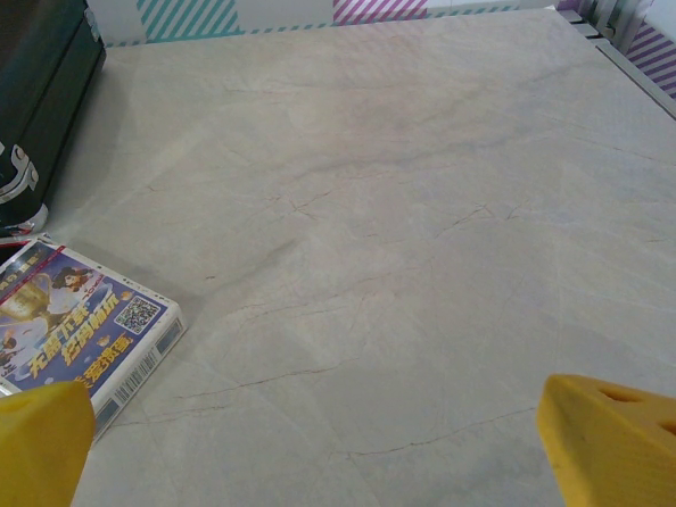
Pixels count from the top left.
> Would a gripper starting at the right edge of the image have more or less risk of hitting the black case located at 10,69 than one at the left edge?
less
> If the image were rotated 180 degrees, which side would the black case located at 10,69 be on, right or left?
right
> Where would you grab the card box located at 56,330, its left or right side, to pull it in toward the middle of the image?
right
